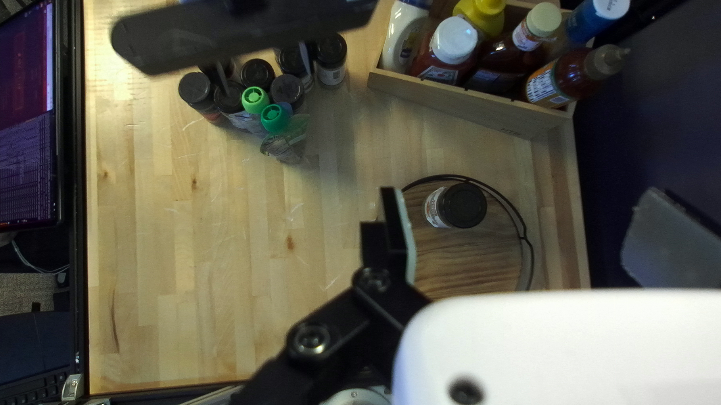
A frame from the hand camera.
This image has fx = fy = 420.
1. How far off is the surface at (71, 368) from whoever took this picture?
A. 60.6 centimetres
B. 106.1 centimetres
A.
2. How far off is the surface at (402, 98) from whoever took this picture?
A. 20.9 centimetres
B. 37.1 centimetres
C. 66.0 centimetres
C.
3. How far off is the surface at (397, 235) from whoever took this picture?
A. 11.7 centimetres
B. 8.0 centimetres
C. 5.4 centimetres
A.
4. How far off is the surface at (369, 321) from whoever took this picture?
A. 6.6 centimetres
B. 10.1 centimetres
B.
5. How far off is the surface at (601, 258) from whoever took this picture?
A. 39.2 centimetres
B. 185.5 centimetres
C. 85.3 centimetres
C.
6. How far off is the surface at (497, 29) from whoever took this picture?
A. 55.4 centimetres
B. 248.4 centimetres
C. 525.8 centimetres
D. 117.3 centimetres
A.
